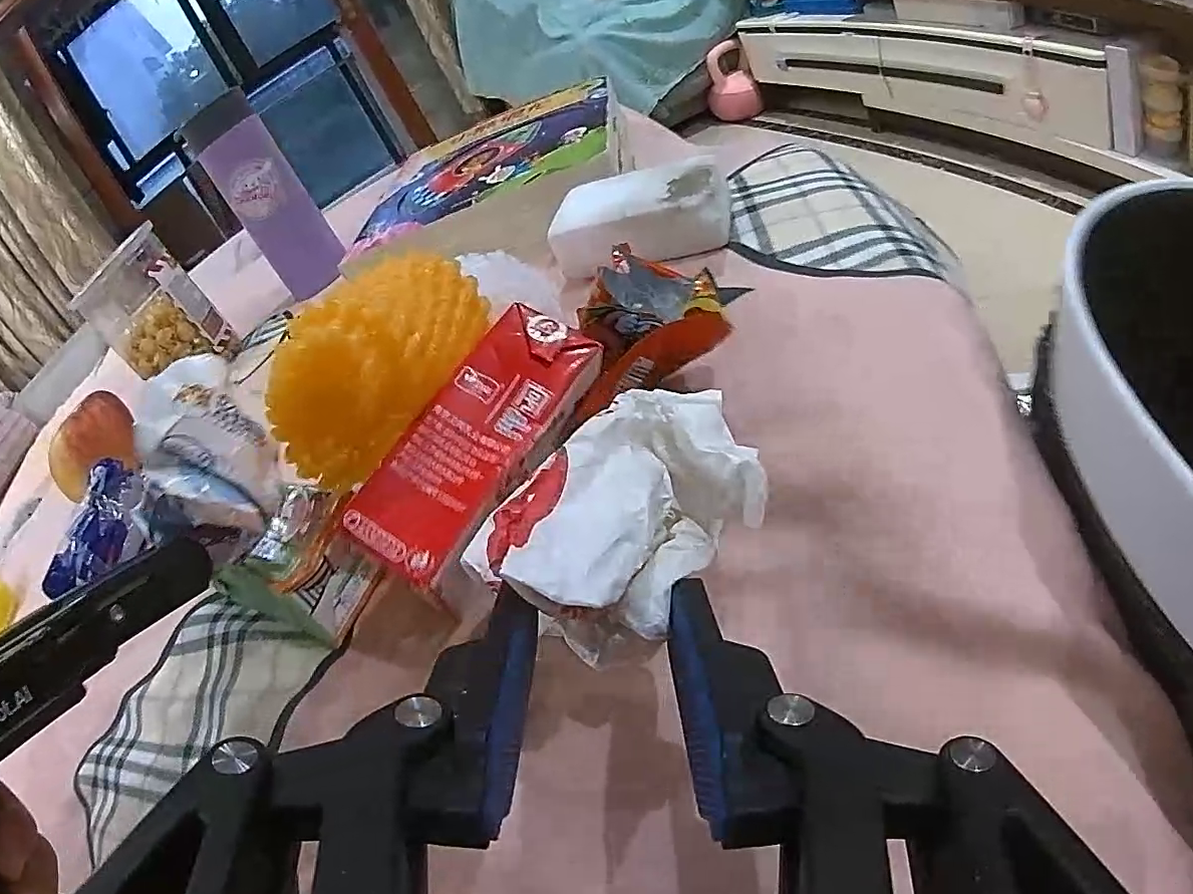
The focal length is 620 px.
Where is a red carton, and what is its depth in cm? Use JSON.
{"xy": [491, 422], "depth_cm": 16.0}
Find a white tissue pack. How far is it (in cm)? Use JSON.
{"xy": [674, 210], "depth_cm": 24.8}
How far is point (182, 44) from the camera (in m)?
2.601
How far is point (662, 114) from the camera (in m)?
1.697
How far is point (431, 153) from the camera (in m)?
0.445
